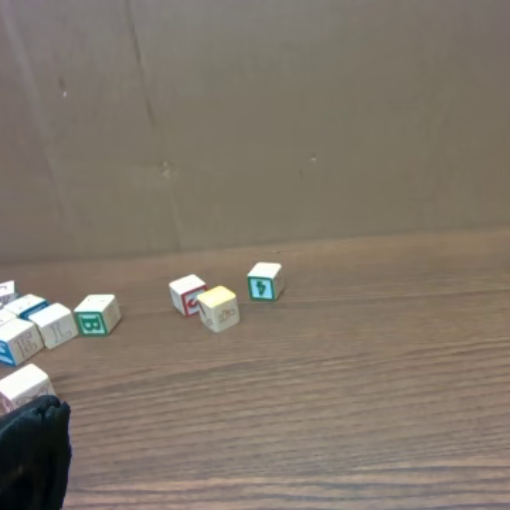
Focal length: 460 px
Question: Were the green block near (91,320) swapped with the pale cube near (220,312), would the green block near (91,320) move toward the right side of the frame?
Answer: yes

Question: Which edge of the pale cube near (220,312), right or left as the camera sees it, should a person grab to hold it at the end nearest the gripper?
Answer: right

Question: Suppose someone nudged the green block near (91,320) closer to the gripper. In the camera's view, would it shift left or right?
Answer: right

